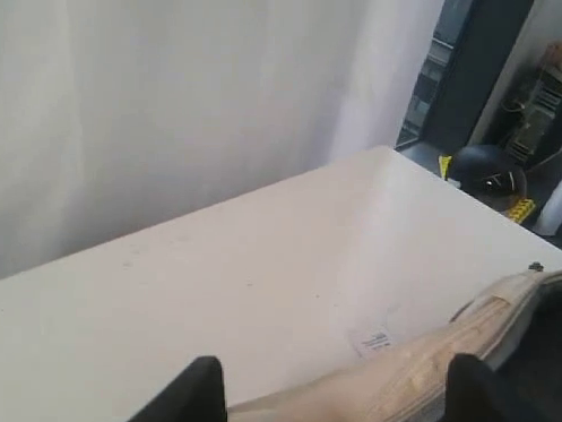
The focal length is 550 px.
Prompt: whats the distance to the small white paper tag near (371, 341) from the gripper fingers
Use cm. Tell me briefly.
Response: The fingertips are 44 centimetres from the small white paper tag near (371, 341).

